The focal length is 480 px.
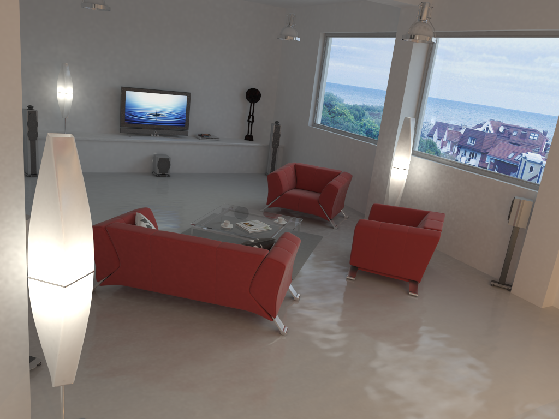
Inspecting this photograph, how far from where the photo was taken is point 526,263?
5.57 meters

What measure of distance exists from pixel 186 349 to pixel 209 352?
18 cm

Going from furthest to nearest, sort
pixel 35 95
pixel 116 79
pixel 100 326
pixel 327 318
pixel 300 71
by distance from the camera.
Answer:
pixel 300 71 > pixel 116 79 > pixel 35 95 > pixel 327 318 > pixel 100 326

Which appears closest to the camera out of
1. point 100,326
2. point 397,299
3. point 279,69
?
point 100,326

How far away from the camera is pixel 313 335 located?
427 centimetres

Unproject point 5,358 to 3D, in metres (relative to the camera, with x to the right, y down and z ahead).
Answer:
(-1.55, 0.85, 2.75)

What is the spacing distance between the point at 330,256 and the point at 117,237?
9.56 ft

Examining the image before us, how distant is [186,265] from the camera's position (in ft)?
13.7

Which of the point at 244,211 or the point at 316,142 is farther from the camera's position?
the point at 316,142

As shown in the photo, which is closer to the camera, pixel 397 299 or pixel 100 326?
pixel 100 326

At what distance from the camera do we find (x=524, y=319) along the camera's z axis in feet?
16.7

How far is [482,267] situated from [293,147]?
513cm

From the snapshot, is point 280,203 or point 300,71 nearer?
point 280,203

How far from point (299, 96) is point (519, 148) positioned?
5109 mm

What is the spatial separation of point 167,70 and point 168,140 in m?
1.43

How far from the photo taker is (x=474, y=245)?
21.1ft

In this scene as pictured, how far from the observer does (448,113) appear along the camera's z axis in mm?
6883

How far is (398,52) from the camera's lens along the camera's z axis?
7.25m

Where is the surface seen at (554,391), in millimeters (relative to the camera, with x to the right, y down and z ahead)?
(2199, 1461, 3874)

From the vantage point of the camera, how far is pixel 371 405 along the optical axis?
11.3 feet

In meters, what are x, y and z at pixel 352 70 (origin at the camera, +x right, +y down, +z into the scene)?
(1.32, -2.51, 8.72)

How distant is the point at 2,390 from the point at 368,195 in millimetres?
6139

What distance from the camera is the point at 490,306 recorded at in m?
5.31
